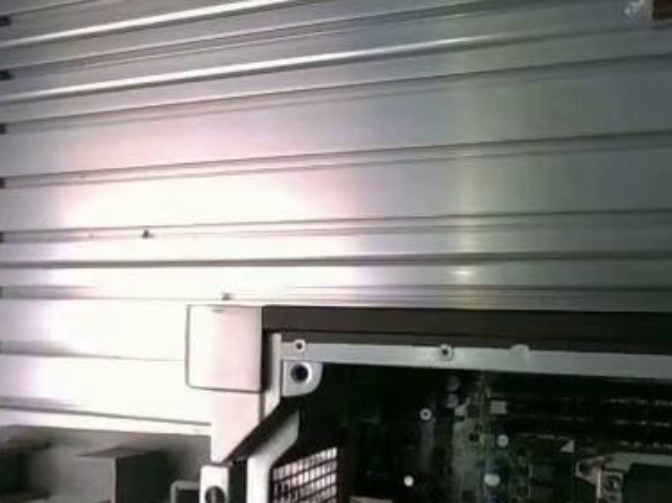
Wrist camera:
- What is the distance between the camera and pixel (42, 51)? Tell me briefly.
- Around 491 mm.
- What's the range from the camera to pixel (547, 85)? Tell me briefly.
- Roughly 348 mm.
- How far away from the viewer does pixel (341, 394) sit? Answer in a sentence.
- It's about 264 mm away.
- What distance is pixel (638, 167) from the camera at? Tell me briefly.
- 321 mm or so.
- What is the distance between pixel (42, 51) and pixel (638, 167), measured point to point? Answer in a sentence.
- They're about 382 mm apart.
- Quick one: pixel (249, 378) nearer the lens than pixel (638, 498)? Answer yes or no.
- Yes
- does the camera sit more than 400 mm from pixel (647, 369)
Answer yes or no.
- No
